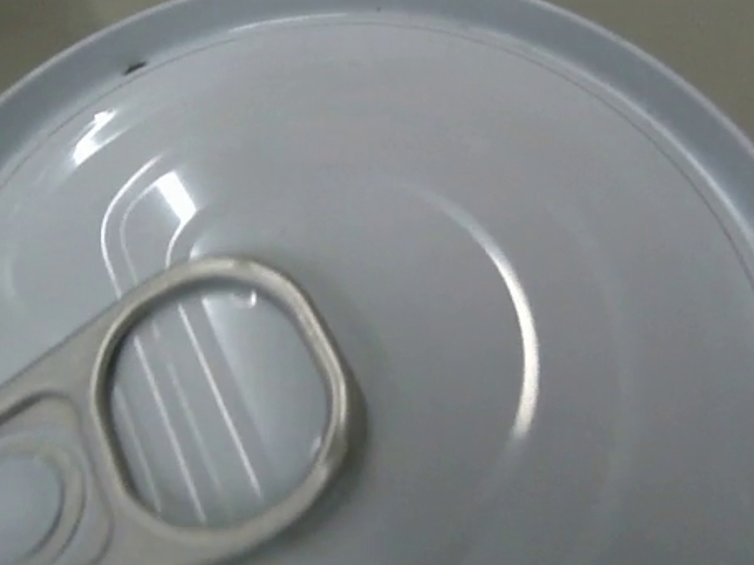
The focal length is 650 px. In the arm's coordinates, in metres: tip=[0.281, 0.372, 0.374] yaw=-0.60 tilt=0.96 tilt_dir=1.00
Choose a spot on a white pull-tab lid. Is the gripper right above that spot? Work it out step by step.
White pull-tab lid: at (333, 297)
Where the gripper would land: (382, 471)
Error right in the picture: about -0.008 m
Error up in the picture: about 0.030 m
Picture right, in the arm's axes = (cos(yaw), sin(yaw)) = (cos(-0.60), sin(-0.60)) = (0.825, -0.565)
Picture up, in the arm's axes = (-sin(yaw), cos(yaw)) = (0.565, 0.825)
Move = error right * picture right + error up * picture up = -0.008 * (0.825, -0.565) + 0.030 * (0.565, 0.825) = (0.010, 0.029) m
Goal = tip + move = (0.281, 0.372) + (0.010, 0.029) = (0.291, 0.401) m
Distance to move = sqrt(0.010^2 + 0.029^2) = 0.031 m
Lined up (within 0.02 m)? 0.031 >= 0.02, so no
